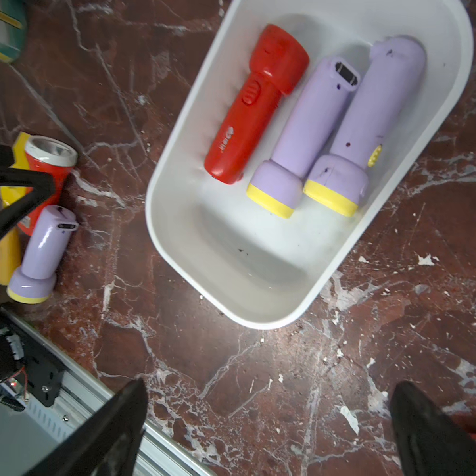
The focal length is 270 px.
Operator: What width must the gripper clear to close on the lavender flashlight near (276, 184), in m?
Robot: 0.035 m.
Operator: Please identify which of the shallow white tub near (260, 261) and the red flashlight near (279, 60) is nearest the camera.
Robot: The red flashlight.
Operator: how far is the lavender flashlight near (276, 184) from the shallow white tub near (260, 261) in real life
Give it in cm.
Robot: 8.6 cm.
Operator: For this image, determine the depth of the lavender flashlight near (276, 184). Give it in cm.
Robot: 21.7 cm.
